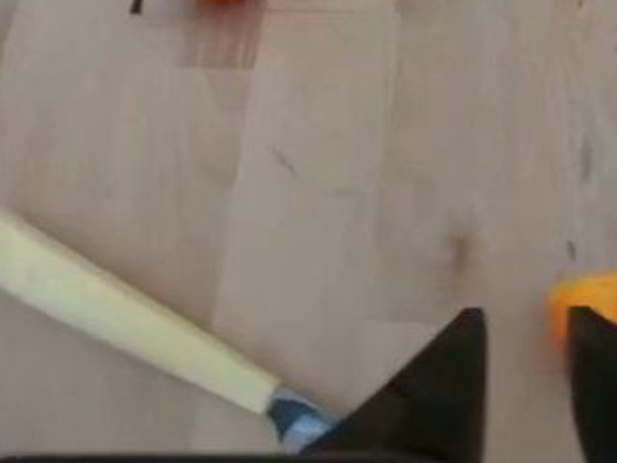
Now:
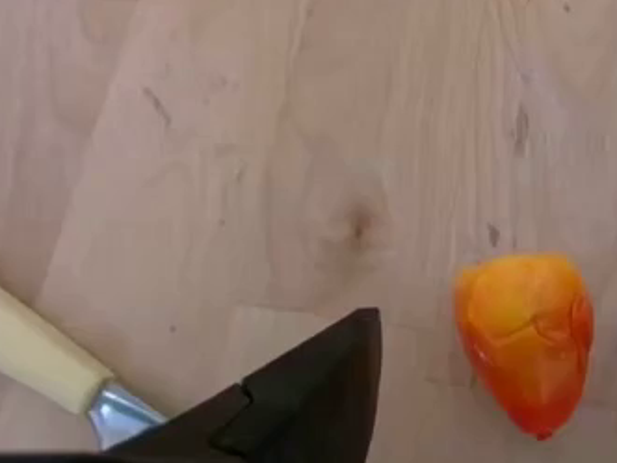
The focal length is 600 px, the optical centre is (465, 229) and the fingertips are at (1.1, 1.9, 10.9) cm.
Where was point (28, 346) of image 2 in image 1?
[212, 362]
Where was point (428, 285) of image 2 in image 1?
[519, 294]
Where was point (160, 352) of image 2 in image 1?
[310, 359]
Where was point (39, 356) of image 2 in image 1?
[222, 370]
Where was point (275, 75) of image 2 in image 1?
[377, 126]
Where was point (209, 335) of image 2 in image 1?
[347, 345]
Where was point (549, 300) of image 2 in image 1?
out of view
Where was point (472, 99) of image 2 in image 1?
[544, 135]
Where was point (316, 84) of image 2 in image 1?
[412, 131]
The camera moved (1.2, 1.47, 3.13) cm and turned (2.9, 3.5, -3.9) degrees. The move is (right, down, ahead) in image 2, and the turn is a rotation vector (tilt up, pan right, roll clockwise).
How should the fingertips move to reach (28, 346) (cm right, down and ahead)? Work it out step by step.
Match in image 1: (212, 362)
Lens distortion: small
Corrected for the turn = (212, 362) rotated by (-2.9, -3.5, 3.9) degrees = (154, 379)
Shift in x = 154 − 28 = 126 px
Pixels from centre = 154 − 465 = -311 px
Depth = (focal length × move right − pixels from centre × move ahead) ÷ shift = (600 × 1.2 − (-311) × 3.13) ÷ 126 = (720 − (-973.43)) ÷ 126 = 1693.43 ÷ 126 = 13.4 cm
Right of the camera ≈ -9.9 cm
Down from the camera ≈ 2.7 cm
Offset = (right, down, depth) − fingertips = (-9.9, 2.7, 13.4) − (1.1, 1.9, 10.9) = (-11.0, 0.8, 2.5) cm
Between the fingers? no
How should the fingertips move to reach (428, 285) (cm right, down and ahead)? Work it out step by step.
Match in image 1: (519, 294)
Lens distortion: small
Corrected for the turn = (519, 294) rotated by (-2.9, -3.5, 3.9) degrees = (477, 327)
Shift in x = 477 − 428 = 49 px
Pixels from centre = 477 − 465 = 12 px
Depth = (focal length × move right − pixels from centre × move ahead) ÷ shift = (600 × 1.2 − 12 × 3.13) ÷ 49 = (720 − 37.56) ÷ 49 = 682.44 ÷ 49 = 13.9 cm
Right of the camera = (x − centre x) × depth ÷ focal length = (428 − 465) × 13.9 ÷ 600 = -0.9 cm
Down from the camera = (y − centre y) × depth ÷ focal length = (285 − 229) × 13.9 ÷ 600 = 1.3 cm
Offset = (right, down, depth) − fingertips = (-0.9, 1.3, 13.9) − (1.1, 1.9, 10.9) = (-2.0, -0.6, 3.0) cm
Between the fingers? no
